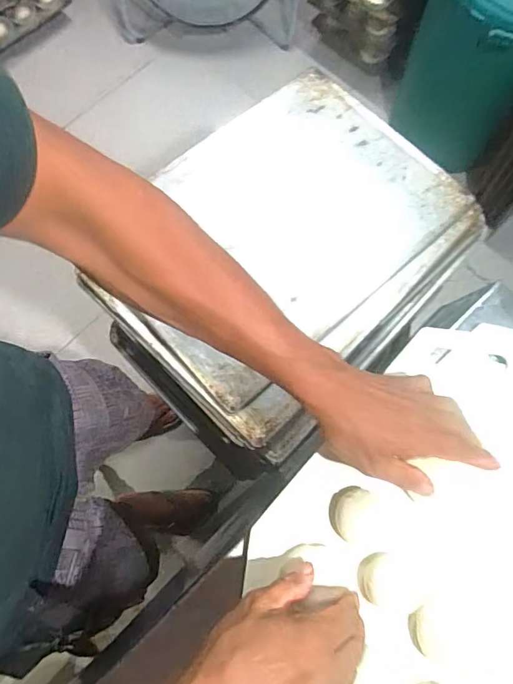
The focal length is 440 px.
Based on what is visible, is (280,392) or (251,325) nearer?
(251,325)

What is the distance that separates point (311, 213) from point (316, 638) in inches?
20.40

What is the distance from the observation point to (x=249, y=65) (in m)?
1.56

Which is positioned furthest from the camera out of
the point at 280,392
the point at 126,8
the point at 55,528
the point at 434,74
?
the point at 126,8

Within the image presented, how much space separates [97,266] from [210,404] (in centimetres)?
27.4

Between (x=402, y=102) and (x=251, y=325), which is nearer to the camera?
(x=251, y=325)

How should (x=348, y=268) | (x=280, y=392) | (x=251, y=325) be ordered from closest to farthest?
(x=251, y=325) → (x=280, y=392) → (x=348, y=268)

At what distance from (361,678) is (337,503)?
137 millimetres

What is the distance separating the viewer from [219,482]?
1.15 m

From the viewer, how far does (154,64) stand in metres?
1.61

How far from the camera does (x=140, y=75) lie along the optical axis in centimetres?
163.5

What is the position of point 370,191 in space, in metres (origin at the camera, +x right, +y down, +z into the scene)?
(0.162, -0.214, 0.625)

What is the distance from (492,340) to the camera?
1.494 feet

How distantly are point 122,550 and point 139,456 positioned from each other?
1.794 ft

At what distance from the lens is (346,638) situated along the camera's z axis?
1.054 feet

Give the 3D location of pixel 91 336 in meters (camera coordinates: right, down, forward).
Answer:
(-0.500, -0.016, 1.332)

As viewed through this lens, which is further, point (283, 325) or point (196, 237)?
point (283, 325)

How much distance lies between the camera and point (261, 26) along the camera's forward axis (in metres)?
1.61

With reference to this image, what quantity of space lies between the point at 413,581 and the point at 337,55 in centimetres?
164.1

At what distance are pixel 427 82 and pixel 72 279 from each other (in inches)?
45.22

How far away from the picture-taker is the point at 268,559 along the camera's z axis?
1.274 ft

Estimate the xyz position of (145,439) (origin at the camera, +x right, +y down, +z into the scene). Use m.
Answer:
(-0.302, 0.266, 1.198)

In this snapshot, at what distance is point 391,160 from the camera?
0.62m
